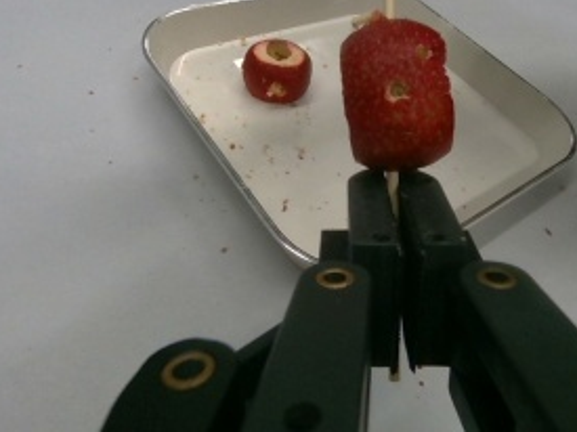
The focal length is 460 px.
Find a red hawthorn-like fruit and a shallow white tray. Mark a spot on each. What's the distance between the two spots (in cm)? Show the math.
Red hawthorn-like fruit: at (393, 55), depth ≈ 7.7 cm
Shallow white tray: at (278, 143), depth ≈ 18.2 cm
Offset across the image ≈ 3.5 cm
Depth offset = 18.2 - 7.7 = 10.5 cm
Total distance = √(offset across the image² + depth offset²) = √(3.5² + 10.5²) = 11.1 cm
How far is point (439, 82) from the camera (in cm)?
8.1
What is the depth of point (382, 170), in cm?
9.2
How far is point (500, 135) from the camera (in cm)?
21.5
